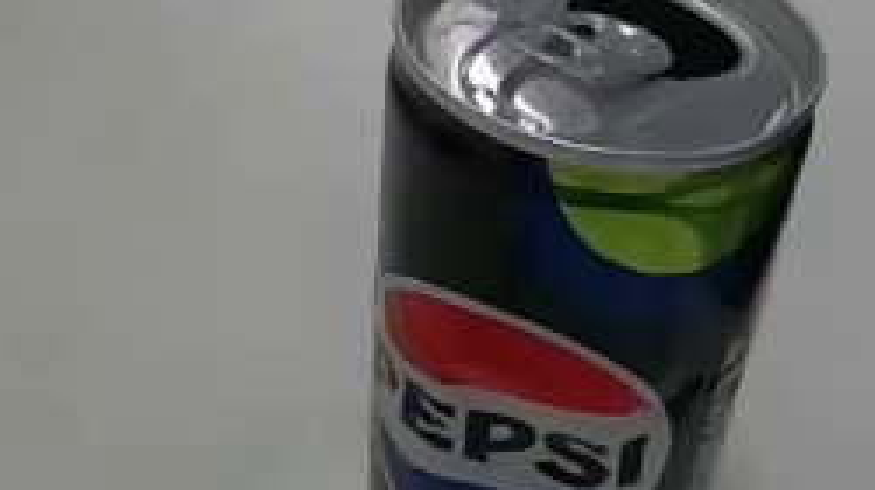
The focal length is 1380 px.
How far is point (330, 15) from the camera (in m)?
0.352
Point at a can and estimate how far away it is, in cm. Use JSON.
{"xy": [582, 201], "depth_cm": 15.1}
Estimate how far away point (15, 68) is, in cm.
31.5
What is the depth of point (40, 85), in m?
0.312
